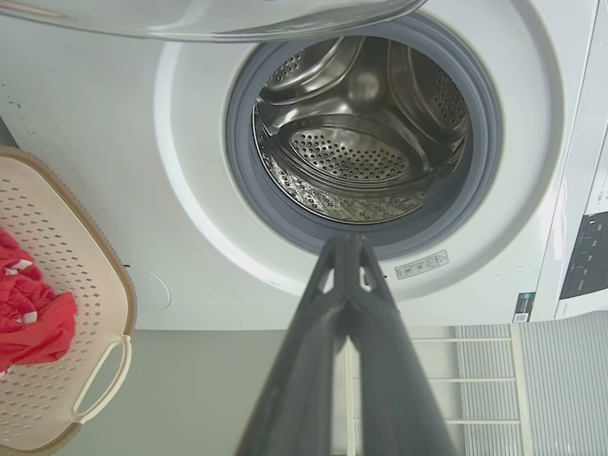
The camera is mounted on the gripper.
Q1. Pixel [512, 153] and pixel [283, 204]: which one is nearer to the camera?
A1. I'd say pixel [512, 153].

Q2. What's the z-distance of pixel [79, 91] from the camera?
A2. Somewhere near 45.5 centimeters.

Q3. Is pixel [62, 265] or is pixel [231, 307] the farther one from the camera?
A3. Probably pixel [231, 307].

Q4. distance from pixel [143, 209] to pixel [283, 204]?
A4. Just about 19.7 centimeters.

